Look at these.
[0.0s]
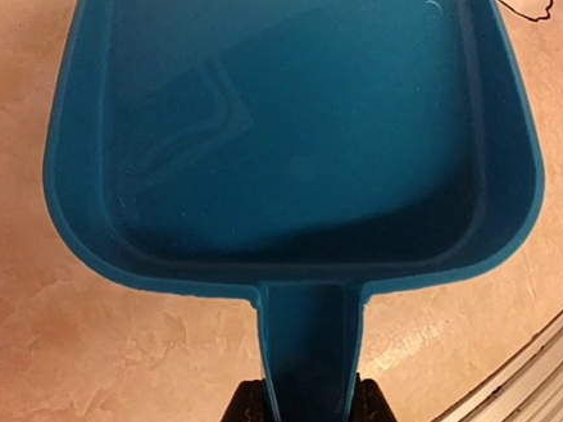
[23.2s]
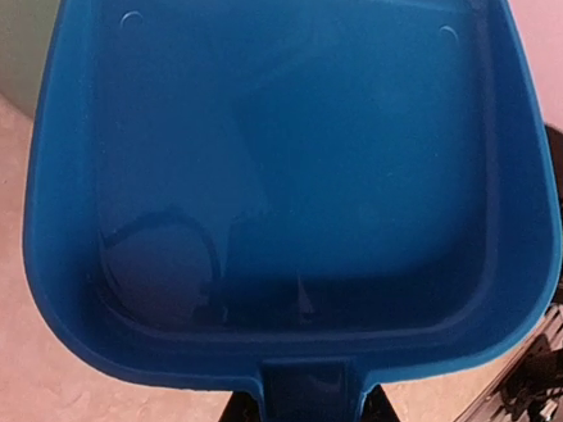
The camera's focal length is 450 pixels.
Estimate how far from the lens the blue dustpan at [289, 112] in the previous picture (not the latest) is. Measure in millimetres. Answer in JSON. {"result_mm": 115}
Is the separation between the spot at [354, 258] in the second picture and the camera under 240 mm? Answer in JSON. {"result": true}
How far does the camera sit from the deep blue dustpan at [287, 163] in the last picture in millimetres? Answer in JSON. {"result_mm": 111}
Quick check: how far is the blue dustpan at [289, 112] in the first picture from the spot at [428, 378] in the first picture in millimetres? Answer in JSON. {"result_mm": 266}
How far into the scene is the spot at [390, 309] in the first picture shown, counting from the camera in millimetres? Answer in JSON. {"result_mm": 311}
